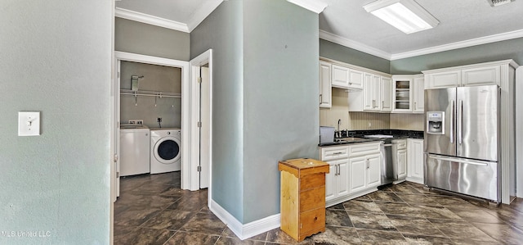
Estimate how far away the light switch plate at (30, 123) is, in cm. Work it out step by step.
Edges: (29, 111), (29, 136)
Actual span ~ 12.5 cm
Span in the image = 136 - 111 = 25 px
Focal length ~ 230 px
Distance = focal length * actual span / span in the image = 230 * 12.5 / 25 = 115.0 cm
